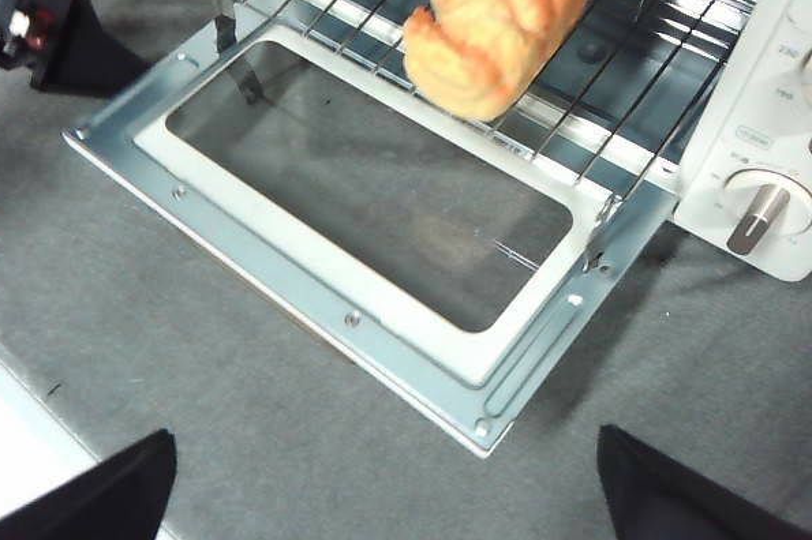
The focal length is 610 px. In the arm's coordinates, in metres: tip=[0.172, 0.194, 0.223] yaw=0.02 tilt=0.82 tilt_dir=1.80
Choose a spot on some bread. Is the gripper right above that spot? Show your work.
Bread: at (474, 56)
Spot straight below the gripper: (472, 527)
Error right in the picture ≈ 0.019 m
Error up in the picture ≈ 0.174 m
Picture right, in the arm's axes = (cos(yaw), sin(yaw)) = (cos(0.02), sin(0.02)) = (1.000, 0.020)
Picture up, in the arm's axes = (-sin(yaw), cos(yaw)) = (-0.020, 1.000)
Move = error right × picture right + error up × picture up = 0.019 × (1.000, 0.020) + 0.174 × (-0.020, 1.000) = (0.016, 0.174) m
Target = tip + move = (0.172, 0.194) + (0.016, 0.174) = (0.188, 0.368) m
Length of the move = √(0.016² + 0.174²) = 0.175 m
Lined up (within 0.02 m)? 0.175 ≥ 0.02, so no
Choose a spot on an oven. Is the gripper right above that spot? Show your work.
Oven: at (446, 247)
Spot straight below the gripper: (472, 527)
Error right in the picture ≈ -0.006 m
Error up in the picture ≈ 0.153 m
Picture right, in the arm's axes = (cos(yaw), sin(yaw)) = (cos(0.02), sin(0.02)) = (1.000, 0.020)
Picture up, in the arm's axes = (-sin(yaw), cos(yaw)) = (-0.020, 1.000)
Move = error right × picture right + error up × picture up = -0.006 × (1.000, 0.020) + 0.153 × (-0.020, 1.000) = (-0.009, 0.153) m
Target = tip + move = (0.172, 0.194) + (-0.009, 0.153) = (0.163, 0.347) m
Length of the move = √((-0.009)² + 0.153²) = 0.153 m
Lined up (within 0.02 m)? 0.153 ≥ 0.02, so no
